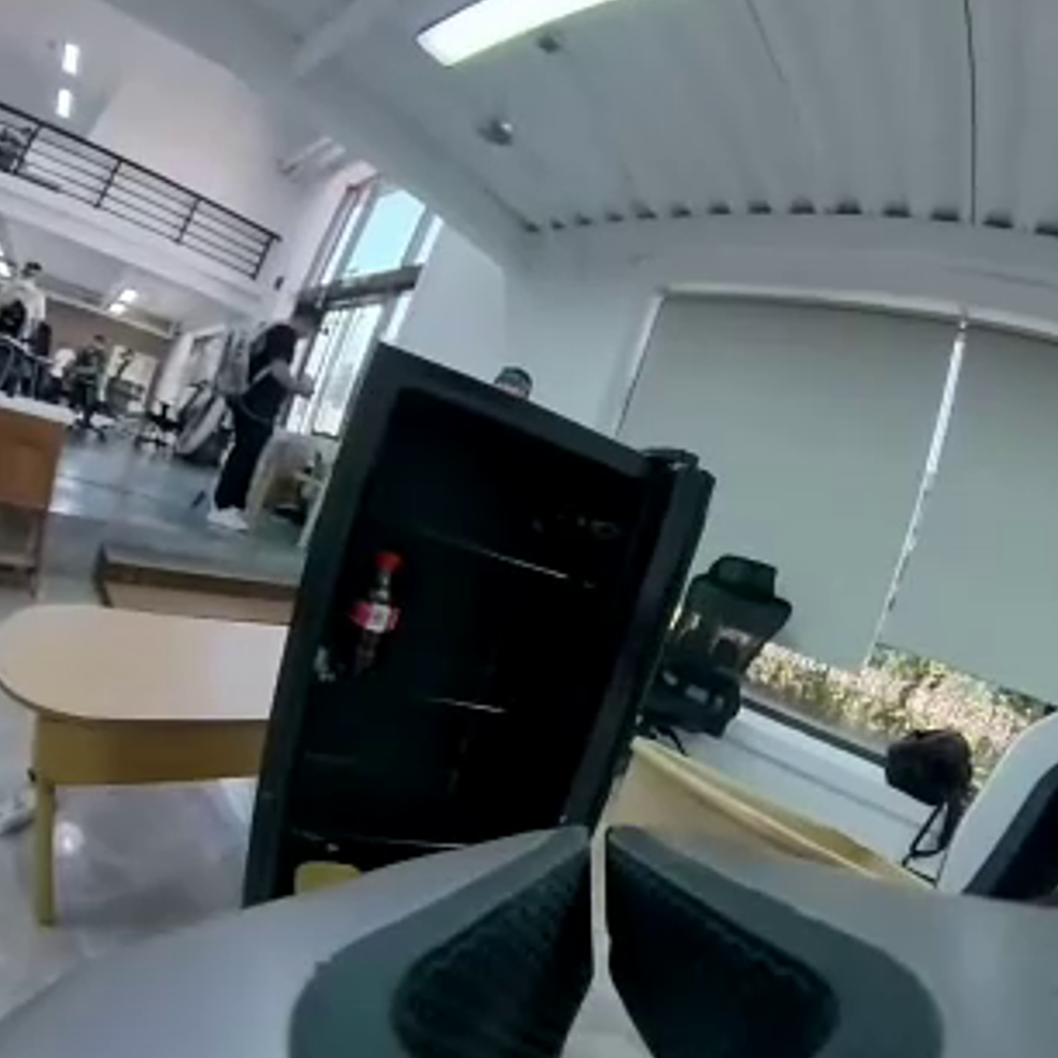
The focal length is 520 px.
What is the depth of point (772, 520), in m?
2.58
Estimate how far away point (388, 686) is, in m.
0.73
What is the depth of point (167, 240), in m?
3.81
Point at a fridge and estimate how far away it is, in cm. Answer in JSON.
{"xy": [482, 717], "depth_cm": 85.2}
